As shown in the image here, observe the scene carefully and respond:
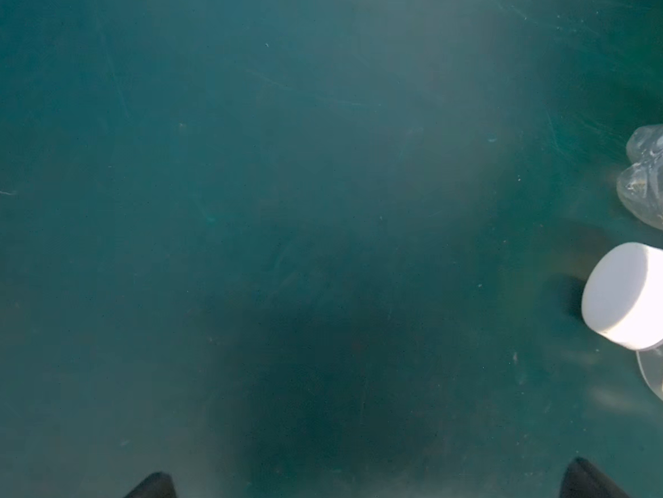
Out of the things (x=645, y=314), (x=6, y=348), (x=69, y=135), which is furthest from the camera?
(x=69, y=135)

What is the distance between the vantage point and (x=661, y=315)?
13.4 centimetres

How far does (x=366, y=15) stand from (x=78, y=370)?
21.4 cm

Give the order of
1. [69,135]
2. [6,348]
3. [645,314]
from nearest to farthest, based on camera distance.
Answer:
1. [645,314]
2. [6,348]
3. [69,135]

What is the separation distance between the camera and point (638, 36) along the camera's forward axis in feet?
0.722

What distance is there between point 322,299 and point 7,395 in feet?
0.416

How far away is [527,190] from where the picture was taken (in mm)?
189

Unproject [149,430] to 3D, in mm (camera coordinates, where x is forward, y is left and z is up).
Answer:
(155, 71, -67)

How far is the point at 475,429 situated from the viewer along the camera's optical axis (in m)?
0.157

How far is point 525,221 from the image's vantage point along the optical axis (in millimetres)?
184

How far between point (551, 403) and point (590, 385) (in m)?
0.021

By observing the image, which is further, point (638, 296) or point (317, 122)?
point (317, 122)

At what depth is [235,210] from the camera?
18.1cm

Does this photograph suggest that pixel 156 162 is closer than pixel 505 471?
No

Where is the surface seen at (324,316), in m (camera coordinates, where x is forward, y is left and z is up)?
(0.168, 0.002, -0.028)

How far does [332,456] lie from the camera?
6.02 inches

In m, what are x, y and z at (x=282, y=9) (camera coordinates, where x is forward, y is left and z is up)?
(0.214, 0.025, 0.121)

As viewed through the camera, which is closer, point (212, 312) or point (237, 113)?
point (212, 312)

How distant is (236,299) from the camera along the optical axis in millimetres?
169

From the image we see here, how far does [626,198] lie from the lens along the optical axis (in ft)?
0.567

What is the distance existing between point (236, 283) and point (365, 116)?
101 mm

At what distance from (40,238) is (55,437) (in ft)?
0.254

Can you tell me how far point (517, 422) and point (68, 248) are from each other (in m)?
0.207
